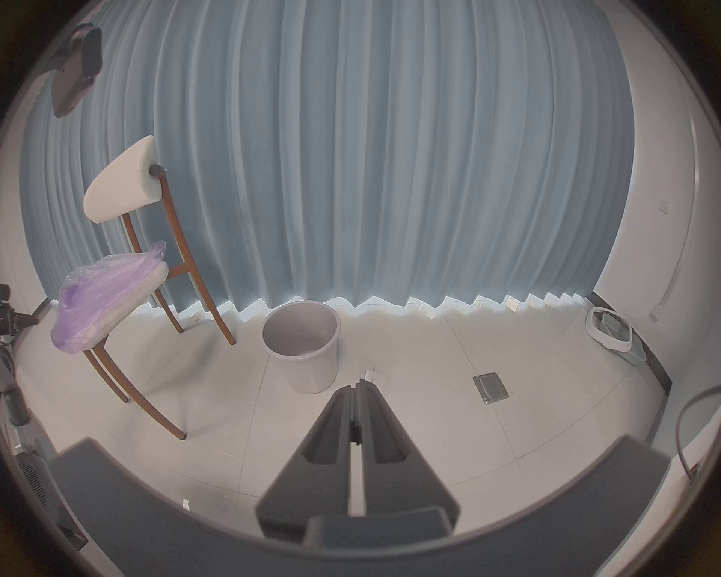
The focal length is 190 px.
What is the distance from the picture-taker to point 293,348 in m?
0.641

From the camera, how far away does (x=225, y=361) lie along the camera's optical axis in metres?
0.623

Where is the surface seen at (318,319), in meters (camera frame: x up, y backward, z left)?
(-0.091, -0.589, 0.128)

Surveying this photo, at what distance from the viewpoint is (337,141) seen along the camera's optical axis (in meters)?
0.540

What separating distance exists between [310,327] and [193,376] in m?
0.510

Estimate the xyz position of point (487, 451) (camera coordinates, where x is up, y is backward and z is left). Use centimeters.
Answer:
(-44.8, -37.8, -35.6)

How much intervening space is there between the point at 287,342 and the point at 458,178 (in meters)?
0.818

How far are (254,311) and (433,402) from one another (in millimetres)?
832

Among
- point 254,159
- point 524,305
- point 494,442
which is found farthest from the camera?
point 524,305

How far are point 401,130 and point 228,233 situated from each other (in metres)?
0.729

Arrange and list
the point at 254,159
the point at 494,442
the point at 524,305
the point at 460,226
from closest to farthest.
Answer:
the point at 494,442 < the point at 254,159 < the point at 460,226 < the point at 524,305

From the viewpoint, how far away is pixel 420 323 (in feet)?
2.643

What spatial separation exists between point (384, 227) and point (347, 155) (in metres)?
0.292

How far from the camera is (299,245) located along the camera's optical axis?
2.335 ft

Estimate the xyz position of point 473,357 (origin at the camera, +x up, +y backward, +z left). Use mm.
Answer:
(-256, -647, -428)

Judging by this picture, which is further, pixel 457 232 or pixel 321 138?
pixel 457 232

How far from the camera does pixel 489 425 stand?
1.440 ft

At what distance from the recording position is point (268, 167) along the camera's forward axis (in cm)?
57.0

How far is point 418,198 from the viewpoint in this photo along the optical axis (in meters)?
0.620

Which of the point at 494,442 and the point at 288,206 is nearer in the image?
the point at 494,442

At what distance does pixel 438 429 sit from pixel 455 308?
58.0 centimetres

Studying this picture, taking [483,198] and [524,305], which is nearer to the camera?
[483,198]

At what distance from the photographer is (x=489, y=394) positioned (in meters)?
0.520
